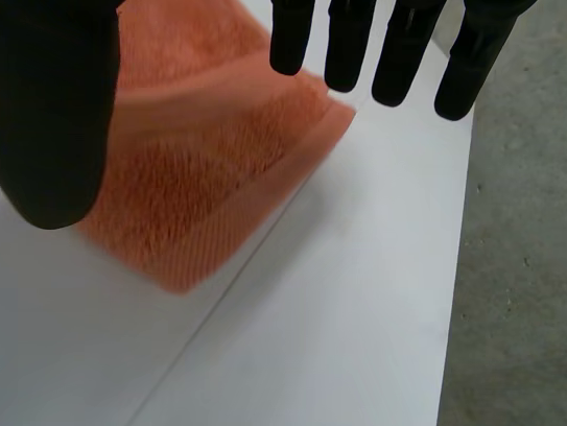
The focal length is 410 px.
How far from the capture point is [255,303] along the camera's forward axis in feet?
0.563

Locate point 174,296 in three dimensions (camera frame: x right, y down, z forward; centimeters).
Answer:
(-3.9, 3.0, 15.0)

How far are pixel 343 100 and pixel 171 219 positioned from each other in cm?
18.4

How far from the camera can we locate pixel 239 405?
0.484 ft

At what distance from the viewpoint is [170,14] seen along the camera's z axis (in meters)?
0.218

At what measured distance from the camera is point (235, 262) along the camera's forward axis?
0.175 metres

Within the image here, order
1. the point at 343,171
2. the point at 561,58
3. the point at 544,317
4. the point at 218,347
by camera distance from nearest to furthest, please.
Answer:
the point at 218,347, the point at 343,171, the point at 561,58, the point at 544,317

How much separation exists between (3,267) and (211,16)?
0.180 m

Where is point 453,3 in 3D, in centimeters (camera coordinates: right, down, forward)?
(23.1, -28.4, 54.8)

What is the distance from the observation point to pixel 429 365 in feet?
0.744

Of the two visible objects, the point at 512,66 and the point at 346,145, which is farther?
the point at 512,66

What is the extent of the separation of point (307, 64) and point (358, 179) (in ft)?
0.313

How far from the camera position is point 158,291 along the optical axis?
0.482 feet

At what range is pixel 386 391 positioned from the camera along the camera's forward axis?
7.78 inches

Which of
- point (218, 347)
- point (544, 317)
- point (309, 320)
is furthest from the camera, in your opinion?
point (544, 317)

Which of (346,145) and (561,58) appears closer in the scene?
(346,145)

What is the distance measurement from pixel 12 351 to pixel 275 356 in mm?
91

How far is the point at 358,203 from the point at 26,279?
182 millimetres

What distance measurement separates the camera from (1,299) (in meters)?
0.116

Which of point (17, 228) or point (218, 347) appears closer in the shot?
point (17, 228)

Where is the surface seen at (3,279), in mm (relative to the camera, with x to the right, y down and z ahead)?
(-81, 19, 119)

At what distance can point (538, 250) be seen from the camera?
70.2cm

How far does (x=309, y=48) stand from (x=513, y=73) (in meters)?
0.406
